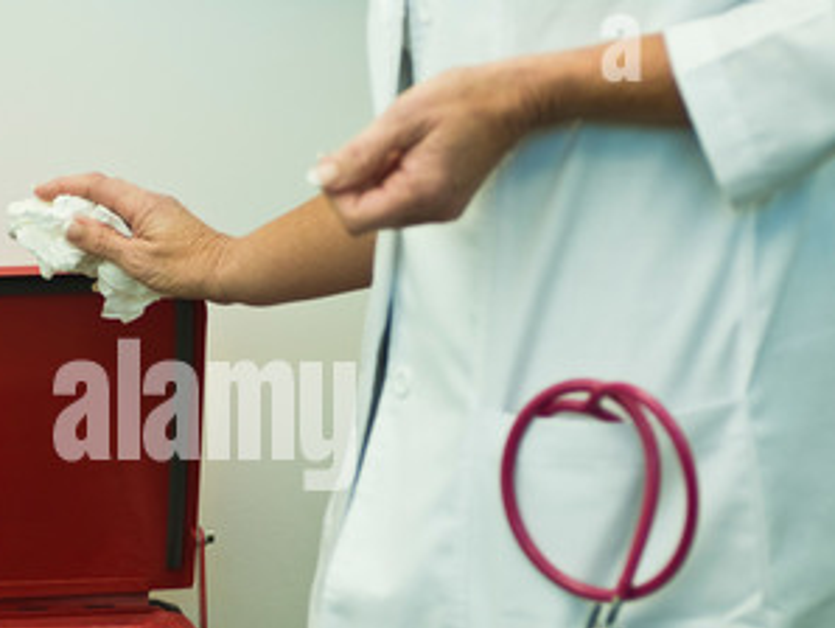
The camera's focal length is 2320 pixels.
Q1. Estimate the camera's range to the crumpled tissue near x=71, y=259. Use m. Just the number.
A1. 1.58

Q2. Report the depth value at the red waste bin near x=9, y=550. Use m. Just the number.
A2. 1.91

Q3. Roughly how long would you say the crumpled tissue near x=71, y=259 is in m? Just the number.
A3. 0.11

